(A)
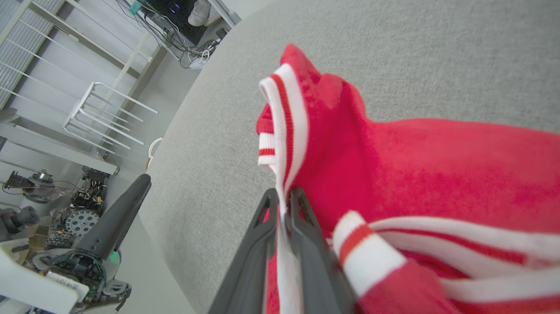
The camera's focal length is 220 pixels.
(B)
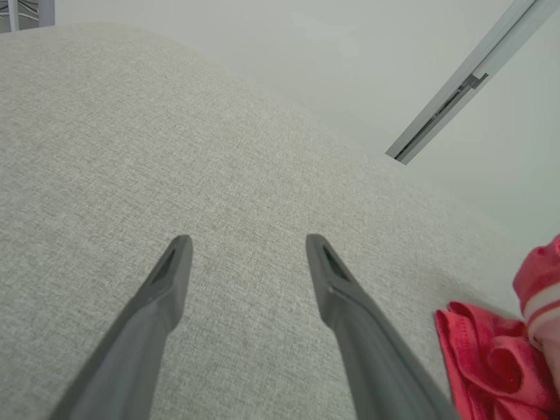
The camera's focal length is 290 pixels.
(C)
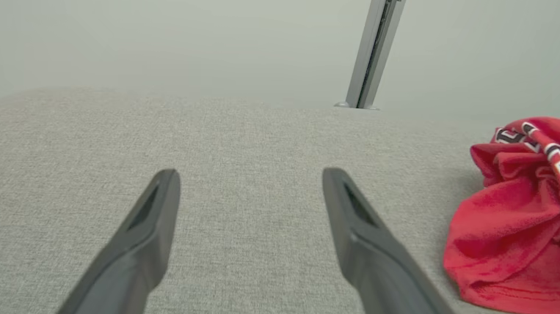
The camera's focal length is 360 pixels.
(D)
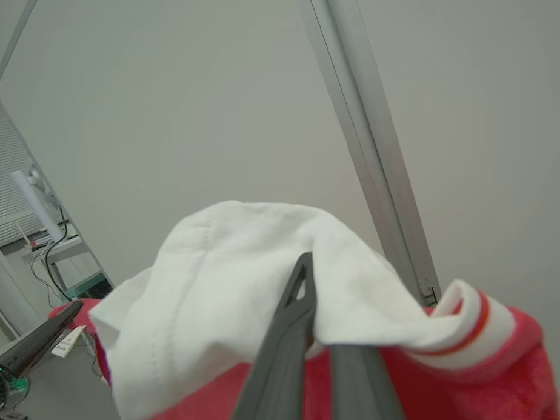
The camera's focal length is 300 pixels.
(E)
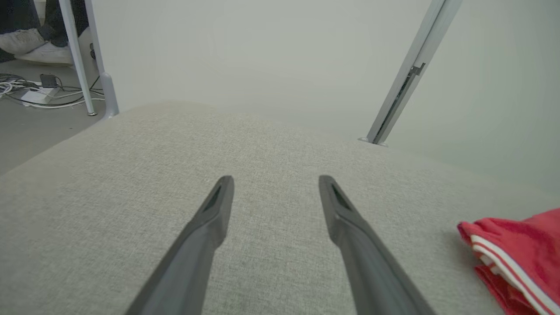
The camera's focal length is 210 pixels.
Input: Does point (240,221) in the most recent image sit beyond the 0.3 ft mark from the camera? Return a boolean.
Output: True
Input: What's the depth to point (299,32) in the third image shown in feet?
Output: 2.5 ft.
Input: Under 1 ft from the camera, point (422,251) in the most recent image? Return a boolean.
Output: True
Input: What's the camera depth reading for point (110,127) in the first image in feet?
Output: 6.7 ft.
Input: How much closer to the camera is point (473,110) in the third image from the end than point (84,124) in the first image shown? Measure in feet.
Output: 3.5 ft.
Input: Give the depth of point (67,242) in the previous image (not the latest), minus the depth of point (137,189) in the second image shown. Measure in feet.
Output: 3.8 ft.
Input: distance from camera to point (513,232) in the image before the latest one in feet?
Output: 1.1 ft.
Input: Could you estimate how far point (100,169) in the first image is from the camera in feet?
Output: 6.7 ft.
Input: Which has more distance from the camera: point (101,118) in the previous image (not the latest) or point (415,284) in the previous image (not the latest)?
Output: Point (101,118) in the previous image (not the latest).
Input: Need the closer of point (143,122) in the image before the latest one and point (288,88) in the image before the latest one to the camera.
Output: Point (288,88) in the image before the latest one.
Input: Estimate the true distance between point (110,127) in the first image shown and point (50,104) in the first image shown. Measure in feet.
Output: 1.8 ft.
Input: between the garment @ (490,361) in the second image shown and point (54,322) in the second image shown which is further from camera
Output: The garment @ (490,361) in the second image shown.
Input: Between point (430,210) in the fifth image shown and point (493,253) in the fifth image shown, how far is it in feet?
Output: 0.3 ft.
